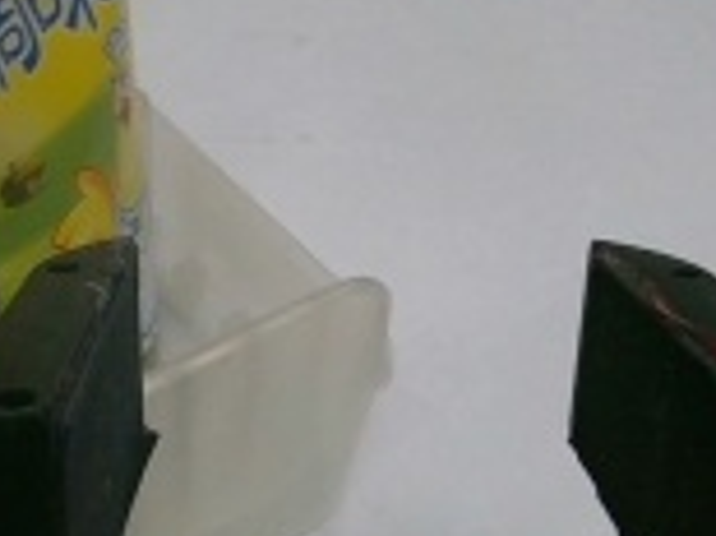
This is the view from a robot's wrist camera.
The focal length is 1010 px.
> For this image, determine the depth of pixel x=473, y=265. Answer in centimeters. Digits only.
32.6
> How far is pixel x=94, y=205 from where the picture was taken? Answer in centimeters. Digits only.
20.5
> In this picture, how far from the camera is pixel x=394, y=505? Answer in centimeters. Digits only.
25.6
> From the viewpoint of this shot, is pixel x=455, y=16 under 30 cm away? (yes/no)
No
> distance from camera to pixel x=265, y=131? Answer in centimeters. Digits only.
36.9
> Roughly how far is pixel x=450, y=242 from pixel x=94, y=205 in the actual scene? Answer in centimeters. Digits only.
15.4
